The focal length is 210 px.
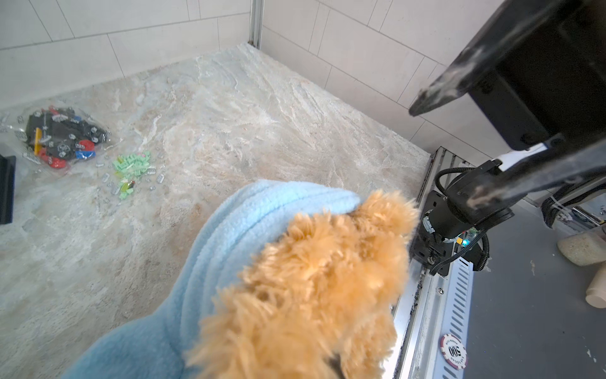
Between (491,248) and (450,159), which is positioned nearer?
(491,248)

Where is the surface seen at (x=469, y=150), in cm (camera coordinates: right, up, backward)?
(51.6, 13.9, -61.6)

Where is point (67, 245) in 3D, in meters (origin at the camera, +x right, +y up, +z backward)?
(-0.307, -0.054, -0.288)

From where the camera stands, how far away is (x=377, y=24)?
0.58 metres

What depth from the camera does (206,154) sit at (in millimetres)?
431

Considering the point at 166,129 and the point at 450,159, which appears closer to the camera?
the point at 166,129

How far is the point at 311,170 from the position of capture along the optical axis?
1.539 feet

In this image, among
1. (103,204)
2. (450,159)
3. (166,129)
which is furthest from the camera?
(450,159)

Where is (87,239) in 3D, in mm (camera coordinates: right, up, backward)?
(-289, -49, -297)

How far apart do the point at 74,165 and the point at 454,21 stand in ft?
2.72

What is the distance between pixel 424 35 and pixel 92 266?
80.8cm

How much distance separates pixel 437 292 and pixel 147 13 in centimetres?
83.3

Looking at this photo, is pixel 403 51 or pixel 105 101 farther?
pixel 403 51

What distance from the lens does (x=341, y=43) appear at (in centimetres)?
64.9

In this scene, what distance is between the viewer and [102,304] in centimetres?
26.1

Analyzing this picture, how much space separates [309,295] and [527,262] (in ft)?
2.10

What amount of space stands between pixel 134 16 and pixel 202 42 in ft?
0.62

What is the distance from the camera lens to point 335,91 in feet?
2.42

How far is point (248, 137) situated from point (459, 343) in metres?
0.52

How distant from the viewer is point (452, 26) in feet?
1.65

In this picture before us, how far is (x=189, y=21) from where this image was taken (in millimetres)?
587

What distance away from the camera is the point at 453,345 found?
318 mm

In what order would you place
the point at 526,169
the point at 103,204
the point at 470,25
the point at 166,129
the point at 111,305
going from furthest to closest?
the point at 470,25, the point at 166,129, the point at 103,204, the point at 111,305, the point at 526,169
